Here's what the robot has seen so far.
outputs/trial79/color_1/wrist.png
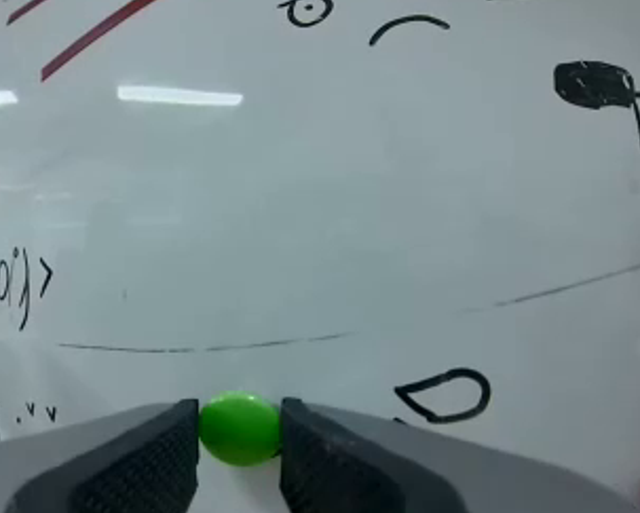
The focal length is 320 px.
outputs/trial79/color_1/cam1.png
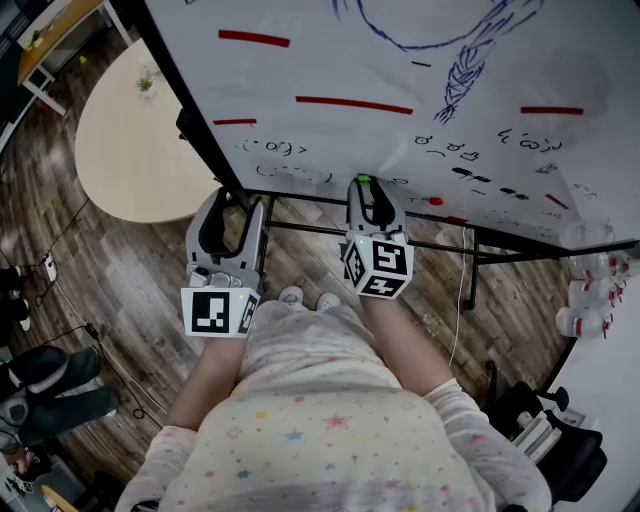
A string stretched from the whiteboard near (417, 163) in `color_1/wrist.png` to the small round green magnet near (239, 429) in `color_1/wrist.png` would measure 10.8 cm.
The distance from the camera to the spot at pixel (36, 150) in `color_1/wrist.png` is 12.8 cm.
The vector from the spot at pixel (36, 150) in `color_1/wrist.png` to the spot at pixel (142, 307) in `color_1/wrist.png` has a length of 11.9 cm.
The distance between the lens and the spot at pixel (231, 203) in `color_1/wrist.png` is 11.0 cm.
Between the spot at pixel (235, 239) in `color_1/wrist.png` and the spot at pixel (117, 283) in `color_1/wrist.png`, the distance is 5.9 cm.
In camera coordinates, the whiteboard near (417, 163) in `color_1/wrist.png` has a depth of 10.1 cm.
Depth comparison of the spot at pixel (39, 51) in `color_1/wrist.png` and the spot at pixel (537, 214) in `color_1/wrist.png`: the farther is the spot at pixel (39, 51) in `color_1/wrist.png`.
